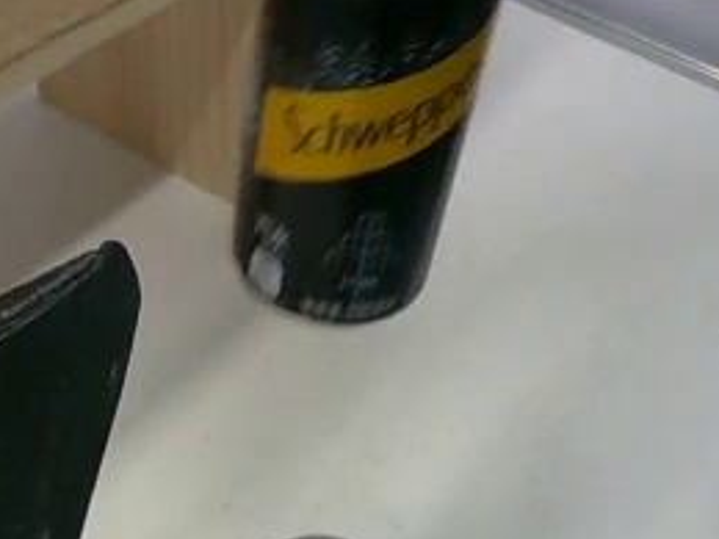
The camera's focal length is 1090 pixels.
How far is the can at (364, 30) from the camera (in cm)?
24.7
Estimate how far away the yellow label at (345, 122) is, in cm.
26.3
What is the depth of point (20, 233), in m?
0.617
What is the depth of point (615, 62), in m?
0.857
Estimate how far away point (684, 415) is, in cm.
59.5
